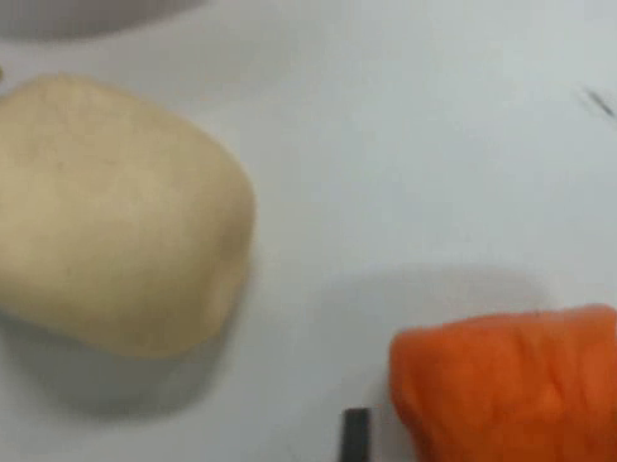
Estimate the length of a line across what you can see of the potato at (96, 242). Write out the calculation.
True size ≈ 6.7 cm
Opposite edges: (62, 335), (148, 101)
Size in pixels = sqrt((148 - 62)^2 + (335 - 101)^2) = 249 px
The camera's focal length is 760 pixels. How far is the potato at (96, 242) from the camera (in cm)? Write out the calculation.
Depth = focal length * true size / size in pixels = 760 * 6.7 / 249 = 20.4 cm
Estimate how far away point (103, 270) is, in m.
0.19
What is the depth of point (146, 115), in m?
0.20
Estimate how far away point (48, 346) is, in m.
0.25
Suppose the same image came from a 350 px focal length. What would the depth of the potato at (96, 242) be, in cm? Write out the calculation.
Depth = focal length * true size / size in pixels = 350 * 6.7 / 249 = 9.4 cm
